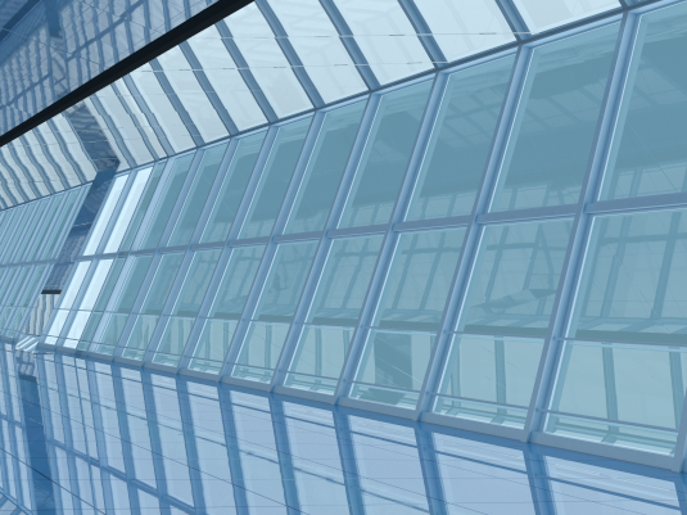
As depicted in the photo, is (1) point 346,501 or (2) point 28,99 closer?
(1) point 346,501

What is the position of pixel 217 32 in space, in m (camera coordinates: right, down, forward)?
(-1.26, -2.18, 10.68)

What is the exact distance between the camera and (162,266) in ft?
132

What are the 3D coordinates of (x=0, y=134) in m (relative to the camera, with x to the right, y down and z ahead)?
(-5.63, -2.01, 18.17)

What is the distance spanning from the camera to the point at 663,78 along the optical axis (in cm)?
5090

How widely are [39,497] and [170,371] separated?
14312 millimetres

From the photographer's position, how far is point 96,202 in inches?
1036

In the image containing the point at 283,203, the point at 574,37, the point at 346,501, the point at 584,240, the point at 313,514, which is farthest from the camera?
the point at 574,37

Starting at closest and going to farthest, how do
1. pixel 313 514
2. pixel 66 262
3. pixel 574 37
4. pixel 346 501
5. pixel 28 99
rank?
pixel 313 514 → pixel 346 501 → pixel 28 99 → pixel 66 262 → pixel 574 37

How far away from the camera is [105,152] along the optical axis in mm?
22925

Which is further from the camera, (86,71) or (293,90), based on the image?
(293,90)

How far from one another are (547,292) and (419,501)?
129 feet

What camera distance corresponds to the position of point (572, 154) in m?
47.3

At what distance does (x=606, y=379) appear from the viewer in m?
47.0

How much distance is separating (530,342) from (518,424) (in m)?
3.00

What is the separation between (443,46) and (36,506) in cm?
870

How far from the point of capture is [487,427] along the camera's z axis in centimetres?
1161

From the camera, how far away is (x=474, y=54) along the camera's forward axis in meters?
14.2

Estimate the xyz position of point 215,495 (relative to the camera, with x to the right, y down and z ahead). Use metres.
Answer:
(-0.69, 1.23, 6.49)

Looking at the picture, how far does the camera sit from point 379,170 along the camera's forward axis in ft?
134

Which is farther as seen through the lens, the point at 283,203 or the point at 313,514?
the point at 283,203

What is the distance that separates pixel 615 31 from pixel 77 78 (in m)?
41.0

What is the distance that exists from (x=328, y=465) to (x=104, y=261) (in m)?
18.5
